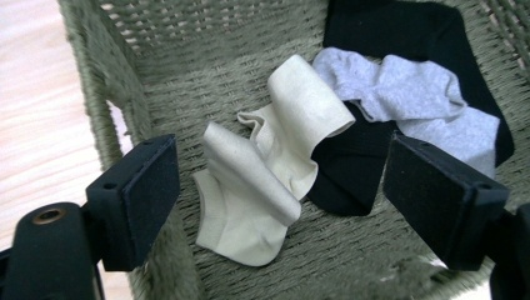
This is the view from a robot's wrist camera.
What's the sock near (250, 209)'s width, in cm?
Around 9.3 centimetres
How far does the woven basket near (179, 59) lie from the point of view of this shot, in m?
Around 0.266 metres
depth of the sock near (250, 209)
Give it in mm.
Around 233 millimetres
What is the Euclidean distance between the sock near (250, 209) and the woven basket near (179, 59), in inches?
Around 6.3 inches
